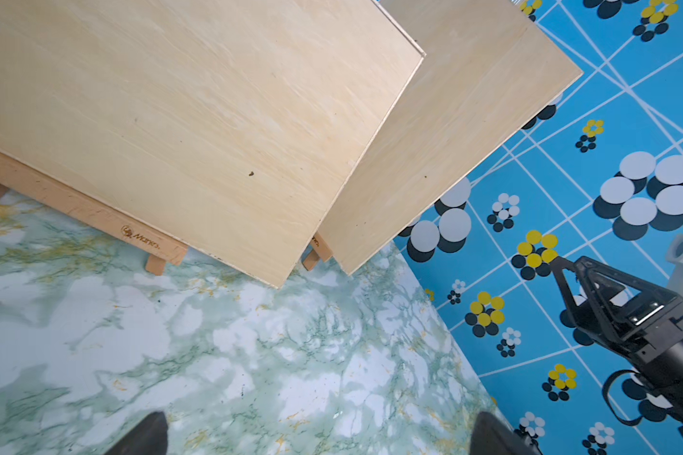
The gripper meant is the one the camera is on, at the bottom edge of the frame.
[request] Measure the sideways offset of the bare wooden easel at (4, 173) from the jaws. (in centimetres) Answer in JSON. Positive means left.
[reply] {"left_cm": 27.3}
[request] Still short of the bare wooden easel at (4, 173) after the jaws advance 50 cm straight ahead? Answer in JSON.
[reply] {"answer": false}
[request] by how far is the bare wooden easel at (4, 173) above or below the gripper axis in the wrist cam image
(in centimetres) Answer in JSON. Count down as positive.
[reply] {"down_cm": -1.4}
